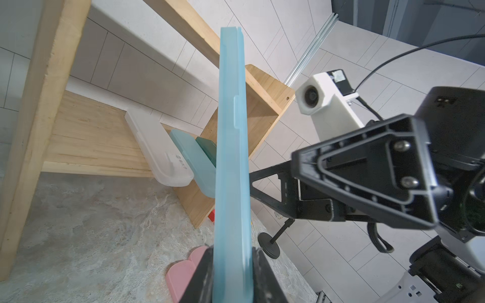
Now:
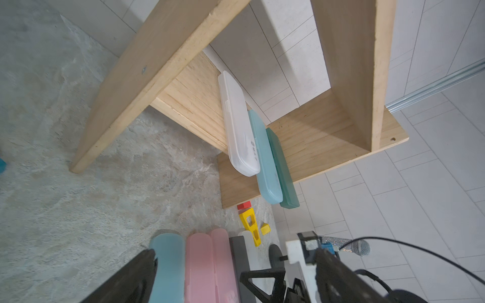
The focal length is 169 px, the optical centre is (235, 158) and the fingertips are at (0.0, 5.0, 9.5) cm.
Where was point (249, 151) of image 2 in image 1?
[175, 164]
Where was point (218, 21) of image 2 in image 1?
[58, 76]
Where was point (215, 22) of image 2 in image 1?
[56, 78]
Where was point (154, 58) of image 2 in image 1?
[26, 129]
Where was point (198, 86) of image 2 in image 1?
[100, 133]
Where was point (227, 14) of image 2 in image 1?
[63, 69]
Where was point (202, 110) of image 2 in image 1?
[110, 151]
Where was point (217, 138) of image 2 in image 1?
[136, 168]
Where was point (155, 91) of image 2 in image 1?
[38, 157]
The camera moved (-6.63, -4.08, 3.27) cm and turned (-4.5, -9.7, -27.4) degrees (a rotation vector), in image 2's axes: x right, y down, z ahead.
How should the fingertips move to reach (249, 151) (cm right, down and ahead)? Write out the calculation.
Same point in image 1: (175, 164)
Lens distortion: small
Corrected for the turn = (175, 164) rotated by (4.5, 9.7, 27.4) degrees = (211, 131)
Disparity in x = 211 − 249 = -38 px
Pixels from centre = 211 − 235 = -24 px
Depth = (focal length × move right − pixels from centre × move ahead) / disparity = (169 × (-6.63) − (-24) × 3.27) / (-38) = (-1120.47 − (-78.48)) / (-38) = -1041.99 / (-38) = 27.4 cm
Right of the camera = (x − centre x) × depth / focal length = (249 − 235) × 27.4 / 169 = 2.3 cm
Down from the camera = (y − centre y) × depth / focal length = (151 − 158) × 27.4 / 169 = -1.1 cm
Offset = (right, down, depth) − fingertips = (2.3, -1.1, 27.4) − (0.0, 5.0, 9.5) = (2.3, -6.1, 17.9) cm
Between the fingers? no
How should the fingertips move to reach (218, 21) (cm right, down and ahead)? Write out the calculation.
Same point in image 1: (58, 76)
Lens distortion: small
Corrected for the turn = (58, 76) rotated by (4.5, 9.7, 27.4) degrees = (154, 9)
Disparity in x = 154 − 218 = -64 px
Pixels from centre = 154 − 235 = -81 px
Depth = (focal length × move right − pixels from centre × move ahead) / disparity = (169 × (-6.63) − (-81) × 3.27) / (-64) = (-1120.47 − (-264.87)) / (-64) = -855.6 / (-64) = 13.4 cm
Right of the camera ≈ -1.4 cm
Down from the camera ≈ -10.2 cm
Offset = (right, down, depth) − fingertips = (-1.4, -10.2, 13.4) − (0.0, 5.0, 9.5) = (-1.4, -15.2, 3.9) cm
Between the fingers? no
